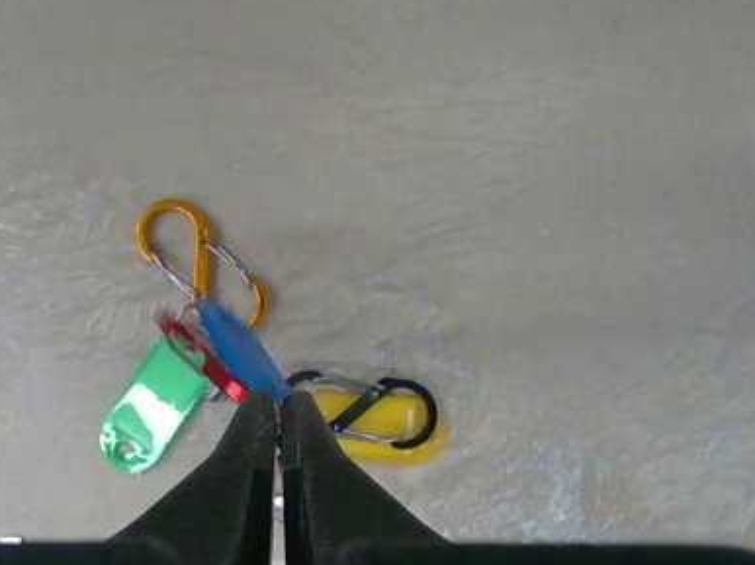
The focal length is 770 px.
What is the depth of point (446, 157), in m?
0.25
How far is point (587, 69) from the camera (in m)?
0.25
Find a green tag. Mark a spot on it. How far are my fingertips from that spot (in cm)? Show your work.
Where the fingertips would meet: at (278, 408), depth ≈ 15.0 cm
Green tag: at (169, 386), depth ≈ 24.6 cm
Forward = object depth − fingertip depth = 24.6 − 15.0 = 9.6 cm
Right of the fingertips ≈ -3.6 cm
Down from the fingertips ≈ 0.3 cm
Distance = √(forward² + right² + down²) = √(9.6² + (-3.6)² + 0.3²) = 10.3 cm
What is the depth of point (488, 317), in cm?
25.0
